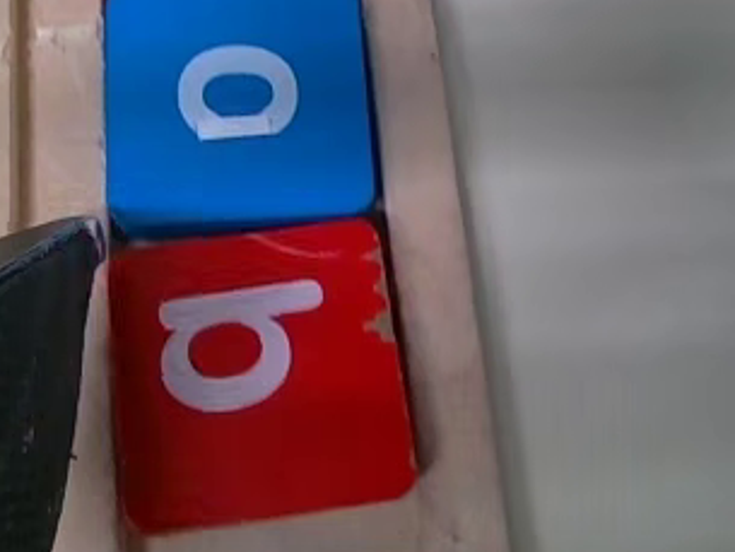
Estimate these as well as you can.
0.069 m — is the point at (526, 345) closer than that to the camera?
No

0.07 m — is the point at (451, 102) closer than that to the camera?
No

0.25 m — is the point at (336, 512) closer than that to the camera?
Yes

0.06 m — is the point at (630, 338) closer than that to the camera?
No

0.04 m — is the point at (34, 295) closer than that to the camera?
No

